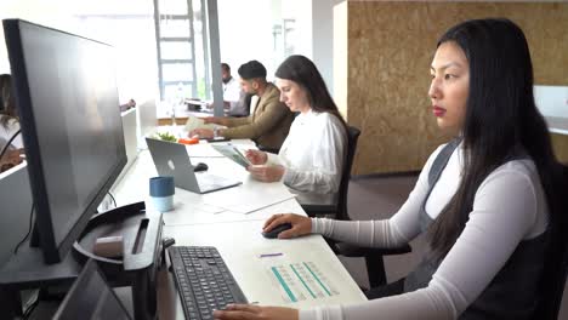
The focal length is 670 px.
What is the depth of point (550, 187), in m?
1.80
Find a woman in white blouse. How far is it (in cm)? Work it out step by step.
Location: (306, 136)
Endpoints: (305, 57), (312, 201)
Apparent span = √((312 − 305)² + (201 − 57)²) = 144 px
Actual span ≈ 64.4 cm
Depth = focal length × actual span / apparent span = 670 × 64.4 / 144 = 299.6 cm
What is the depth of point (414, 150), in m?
5.56
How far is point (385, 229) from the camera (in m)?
2.25
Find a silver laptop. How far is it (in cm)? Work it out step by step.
Location: (183, 167)
Endpoints: (146, 142), (226, 188)
Apparent span = √((226 − 146)² + (188 − 142)²) = 92 px
Actual span ≈ 35.9 cm
Depth = focal length × actual span / apparent span = 670 × 35.9 / 92 = 261.4 cm
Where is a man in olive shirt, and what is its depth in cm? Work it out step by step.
Location: (260, 118)
Endpoints: (238, 138), (273, 85)
Apparent span = √((273 − 238)² + (138 − 85)²) = 64 px
Actual span ≈ 40.4 cm
Depth = focal length × actual span / apparent span = 670 × 40.4 / 64 = 422.9 cm
